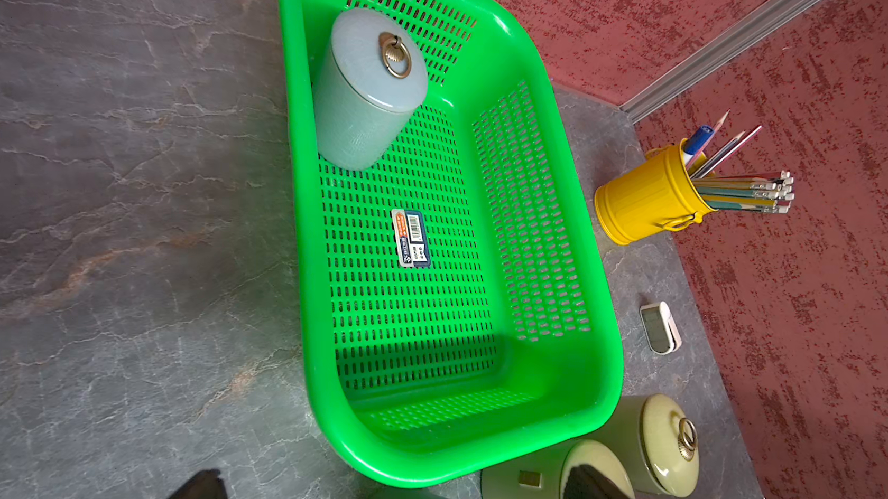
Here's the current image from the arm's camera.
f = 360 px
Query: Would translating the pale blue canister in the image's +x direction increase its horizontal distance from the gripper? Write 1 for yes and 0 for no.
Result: 0
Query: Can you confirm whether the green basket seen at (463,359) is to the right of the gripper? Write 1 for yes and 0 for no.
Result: 1
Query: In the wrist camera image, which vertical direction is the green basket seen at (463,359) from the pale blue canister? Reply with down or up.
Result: down
